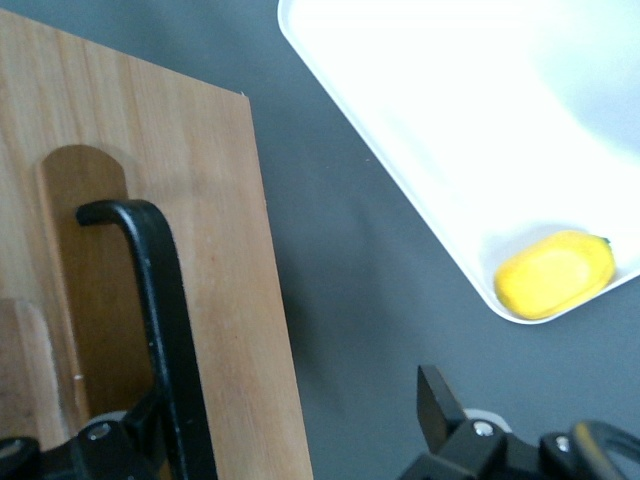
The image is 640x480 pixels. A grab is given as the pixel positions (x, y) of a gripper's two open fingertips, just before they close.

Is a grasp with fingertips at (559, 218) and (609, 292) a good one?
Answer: Yes

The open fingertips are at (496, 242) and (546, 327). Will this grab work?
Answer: Yes

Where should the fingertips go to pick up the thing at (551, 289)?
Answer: [[524, 230], [579, 311]]

